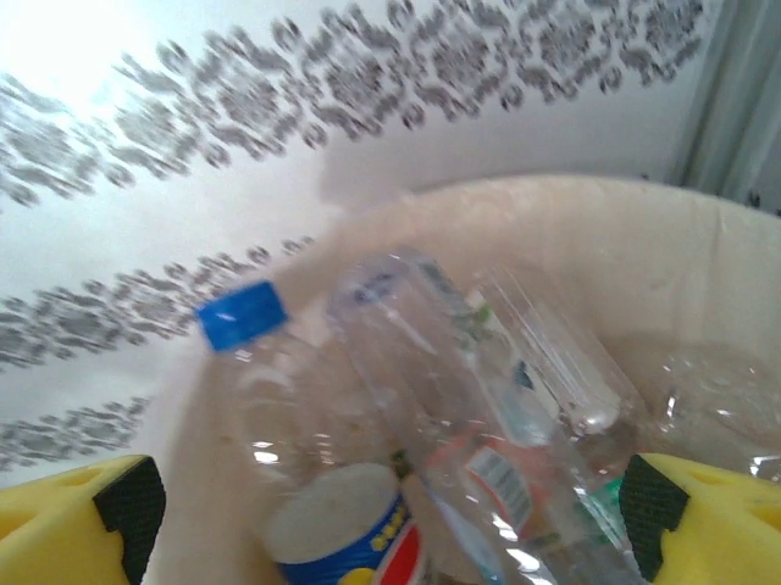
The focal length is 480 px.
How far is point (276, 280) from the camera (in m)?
0.216
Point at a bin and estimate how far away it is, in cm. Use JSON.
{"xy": [635, 257], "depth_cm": 24.5}
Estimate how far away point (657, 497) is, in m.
0.083
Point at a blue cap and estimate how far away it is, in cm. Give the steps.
Pixel: (242, 317)
Edge pixels: (205, 333), (278, 298)
Apparent span = sqrt((278 - 205)**2 + (333 - 298)**2) = 81 px
Physical span ~ 2.9 cm
Depth = focal length * physical span / apparent span = 480 * 2.9 / 81 = 17.2 cm
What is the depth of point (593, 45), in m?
0.267
